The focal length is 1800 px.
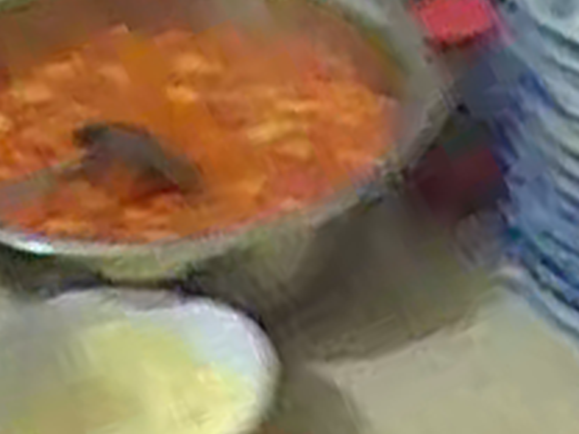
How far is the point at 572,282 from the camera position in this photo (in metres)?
0.893

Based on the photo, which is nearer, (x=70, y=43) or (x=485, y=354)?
(x=485, y=354)

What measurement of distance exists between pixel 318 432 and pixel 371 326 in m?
0.141

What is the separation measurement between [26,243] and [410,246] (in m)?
0.215

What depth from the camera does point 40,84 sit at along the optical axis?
109.3 centimetres

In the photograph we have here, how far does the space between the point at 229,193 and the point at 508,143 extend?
7.39 inches

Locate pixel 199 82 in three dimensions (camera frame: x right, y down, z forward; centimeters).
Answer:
(-5.3, -7.9, 107.0)

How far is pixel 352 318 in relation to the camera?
99.3cm

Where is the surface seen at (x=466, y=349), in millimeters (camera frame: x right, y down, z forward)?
(96, 72, 970)

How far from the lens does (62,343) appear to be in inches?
34.75

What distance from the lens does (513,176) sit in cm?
86.2

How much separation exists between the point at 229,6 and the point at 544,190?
0.850ft

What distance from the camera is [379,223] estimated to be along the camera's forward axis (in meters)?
0.966

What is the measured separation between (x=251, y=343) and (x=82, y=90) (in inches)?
12.02

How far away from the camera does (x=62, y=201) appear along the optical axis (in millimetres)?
976

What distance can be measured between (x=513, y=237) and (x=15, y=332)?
256 mm

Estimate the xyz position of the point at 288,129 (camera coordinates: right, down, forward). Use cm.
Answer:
(-0.1, -5.1, 104.3)

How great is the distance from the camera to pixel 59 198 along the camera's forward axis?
3.201 feet

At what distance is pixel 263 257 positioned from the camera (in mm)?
968
